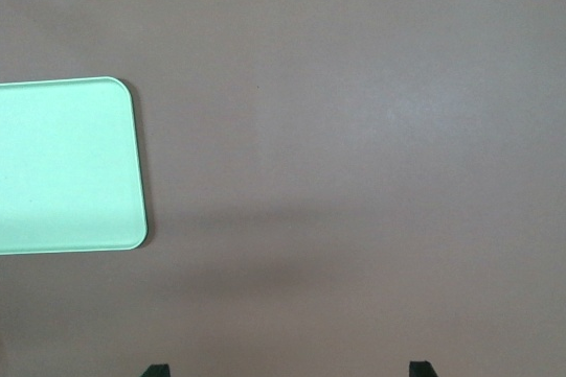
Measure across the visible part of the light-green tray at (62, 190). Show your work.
True size: about 27.1 cm
Edges: (56, 80), (63, 251)
Size in the image = sqrt((63 - 56)^2 + (251 - 80)^2) = 171 px
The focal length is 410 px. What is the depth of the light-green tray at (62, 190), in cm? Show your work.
Depth = focal length * true size / size in the image = 410 * 27.1 / 171 = 65.0 cm
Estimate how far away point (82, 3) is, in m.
0.595
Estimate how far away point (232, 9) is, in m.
0.583
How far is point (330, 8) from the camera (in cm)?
57.4
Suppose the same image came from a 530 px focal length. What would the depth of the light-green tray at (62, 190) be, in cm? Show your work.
Depth = focal length * true size / size in the image = 530 * 27.1 / 171 = 84.0 cm
